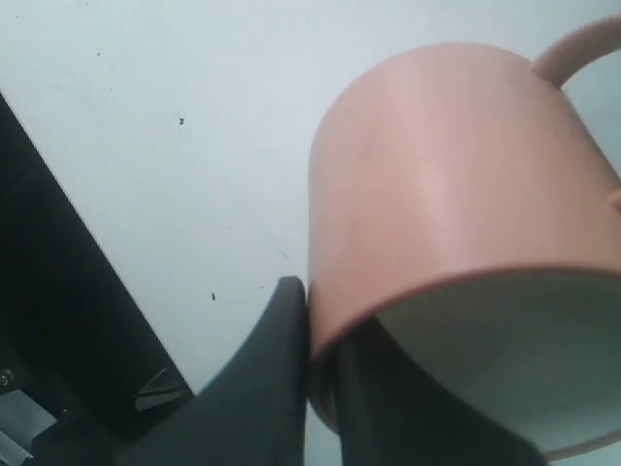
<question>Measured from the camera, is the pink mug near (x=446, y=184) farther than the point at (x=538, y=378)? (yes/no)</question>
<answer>No</answer>
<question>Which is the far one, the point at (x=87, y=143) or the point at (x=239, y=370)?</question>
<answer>The point at (x=87, y=143)</answer>
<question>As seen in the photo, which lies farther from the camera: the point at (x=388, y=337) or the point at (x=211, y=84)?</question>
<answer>The point at (x=211, y=84)</answer>
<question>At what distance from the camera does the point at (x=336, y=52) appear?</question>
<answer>Around 22.8 centimeters</answer>
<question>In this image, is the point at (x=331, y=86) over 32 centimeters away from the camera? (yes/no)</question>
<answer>No</answer>
